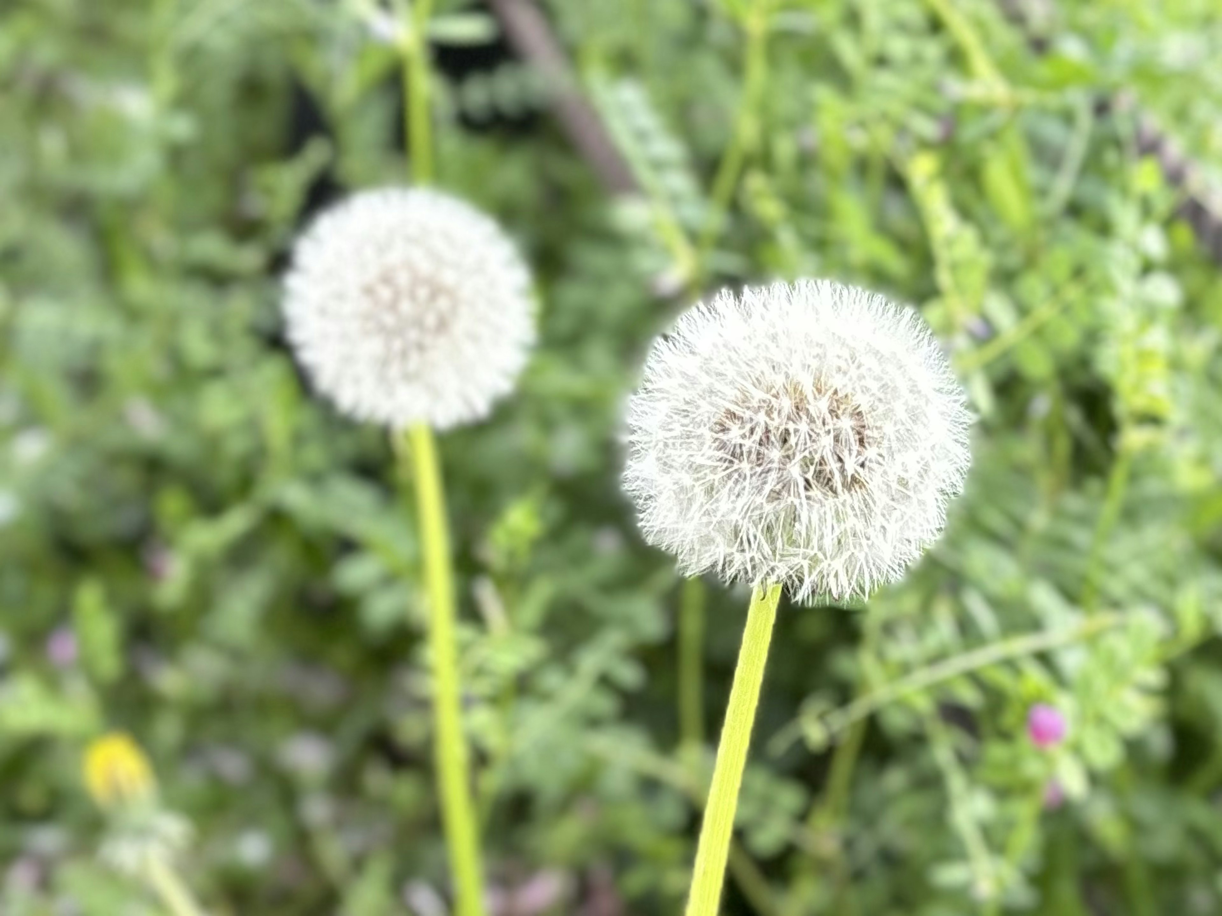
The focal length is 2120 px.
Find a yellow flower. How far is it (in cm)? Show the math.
Location: (117, 771)
Edge pixels: (95, 739), (137, 800)
Apparent size = sqrt((137 - 95)^2 + (800 - 739)^2) = 74 px
Real size ≈ 1.5 cm
Distance from the camera = focal length * real size / apparent size = 2120 * 1.5 / 74 = 43.0 cm
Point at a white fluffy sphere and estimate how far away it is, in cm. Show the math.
Location: (798, 439)
Edge pixels: (629, 448), (967, 429)
Apparent size = sqrt((967 - 629)^2 + (448 - 429)^2) = 339 px
Real size ≈ 4.2 cm
Distance from the camera = focal length * real size / apparent size = 2120 * 4.2 / 339 = 26.3 cm
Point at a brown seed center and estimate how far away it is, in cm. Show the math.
Location: (794, 440)
Edge pixels: (711, 431), (869, 447)
Apparent size = sqrt((869 - 711)^2 + (447 - 431)^2) = 159 px
Real size ≈ 2.0 cm
Distance from the camera = focal length * real size / apparent size = 2120 * 2.0 / 159 = 26.7 cm
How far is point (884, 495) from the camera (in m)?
0.263
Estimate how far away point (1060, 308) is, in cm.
36.4
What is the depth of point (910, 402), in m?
0.266
